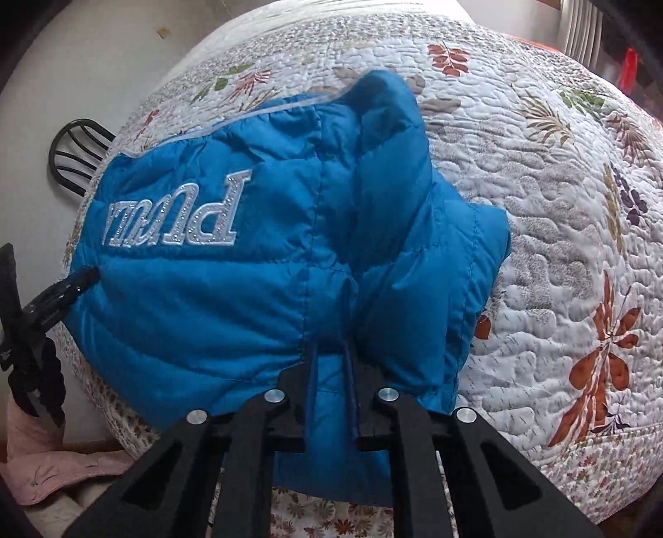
- closer to camera (pixel (225, 150) vs pixel (236, 343)): Pixel (236, 343)
- more remote of pixel (334, 218) and pixel (444, 148): Pixel (444, 148)
- pixel (118, 321) distance from lens: 0.13 meters
- measured depth of pixel (499, 255): 0.11 meters
